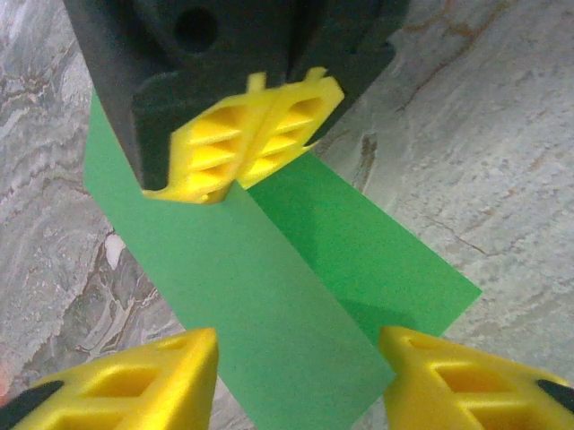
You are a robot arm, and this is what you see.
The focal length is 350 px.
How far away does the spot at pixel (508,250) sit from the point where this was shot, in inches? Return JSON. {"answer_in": 4.1}
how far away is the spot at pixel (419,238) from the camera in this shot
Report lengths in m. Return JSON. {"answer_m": 0.116}
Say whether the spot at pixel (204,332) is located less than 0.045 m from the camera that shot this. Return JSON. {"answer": false}
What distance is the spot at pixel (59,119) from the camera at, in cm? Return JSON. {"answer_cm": 23.5}
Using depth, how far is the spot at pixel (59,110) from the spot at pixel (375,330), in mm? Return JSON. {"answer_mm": 247}
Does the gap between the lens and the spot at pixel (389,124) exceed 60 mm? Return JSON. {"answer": true}
